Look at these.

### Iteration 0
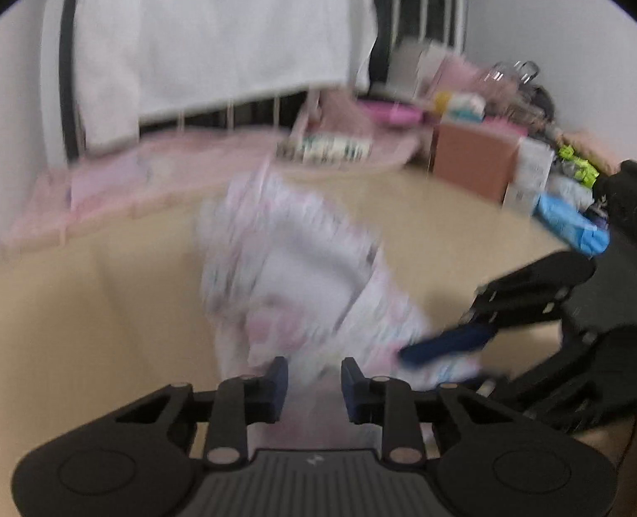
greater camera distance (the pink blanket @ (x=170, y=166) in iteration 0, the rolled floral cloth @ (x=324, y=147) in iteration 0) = rolled floral cloth
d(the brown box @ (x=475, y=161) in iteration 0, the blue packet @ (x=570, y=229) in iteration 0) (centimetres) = 22.9

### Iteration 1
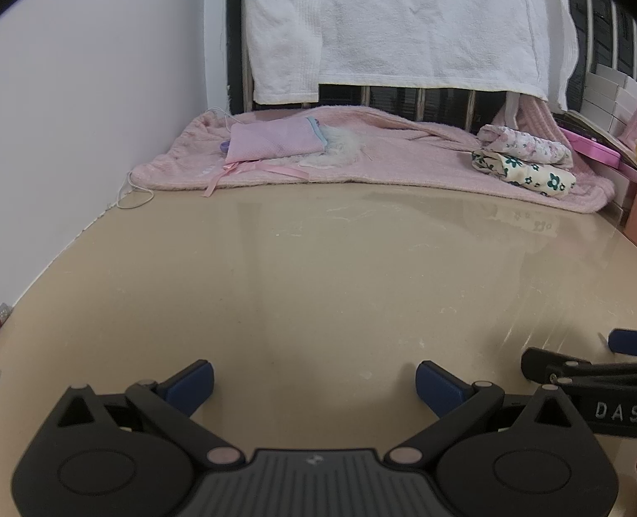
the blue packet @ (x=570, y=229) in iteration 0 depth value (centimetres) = 39.3
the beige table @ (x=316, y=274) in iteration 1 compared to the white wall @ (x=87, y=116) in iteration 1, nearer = beige table
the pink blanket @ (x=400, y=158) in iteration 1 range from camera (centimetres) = 45.1
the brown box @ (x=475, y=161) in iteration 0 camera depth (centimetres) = 53.8
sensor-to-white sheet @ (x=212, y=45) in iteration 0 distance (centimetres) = 55.9
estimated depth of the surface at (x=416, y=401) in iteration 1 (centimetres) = 13.6
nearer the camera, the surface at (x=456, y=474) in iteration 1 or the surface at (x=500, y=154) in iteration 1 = surface at (x=456, y=474) in iteration 1
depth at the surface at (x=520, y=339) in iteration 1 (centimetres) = 16.9
